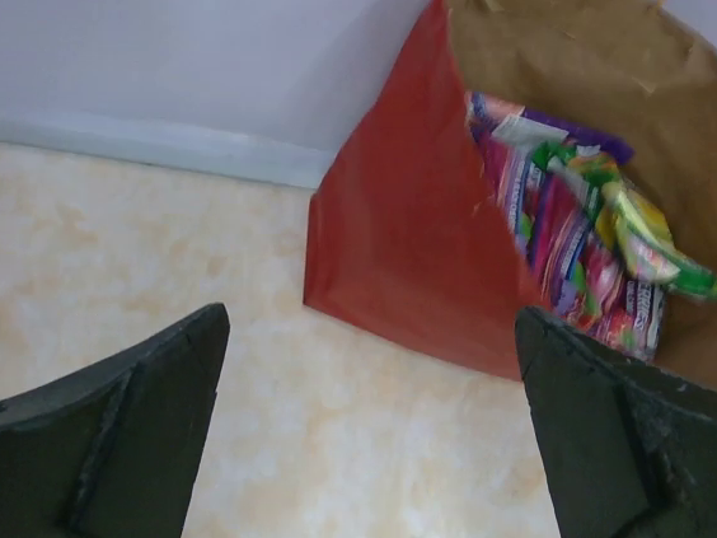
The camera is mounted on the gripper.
[request] Would panning the wrist camera slightly left bring the green packet at <629, 223> nearer the image centre?
a: yes b: no
[reply] b
[request] If this photo were mirrored horizontally, on which side of the green packet at <629, 223> would the gripper appear, left or right?
a: right b: left
[reply] a
